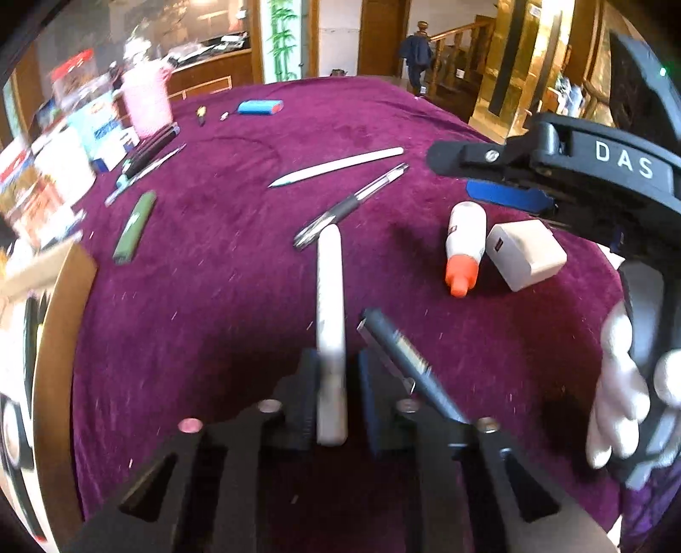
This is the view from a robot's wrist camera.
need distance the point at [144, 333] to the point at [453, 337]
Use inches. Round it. 8
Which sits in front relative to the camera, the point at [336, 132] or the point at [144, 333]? point at [144, 333]
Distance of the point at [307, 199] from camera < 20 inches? Yes.
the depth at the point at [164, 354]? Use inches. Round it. 5
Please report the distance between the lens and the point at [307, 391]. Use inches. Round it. 3
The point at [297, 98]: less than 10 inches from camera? No.
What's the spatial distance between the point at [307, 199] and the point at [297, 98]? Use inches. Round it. 13
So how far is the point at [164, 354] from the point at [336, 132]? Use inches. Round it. 12
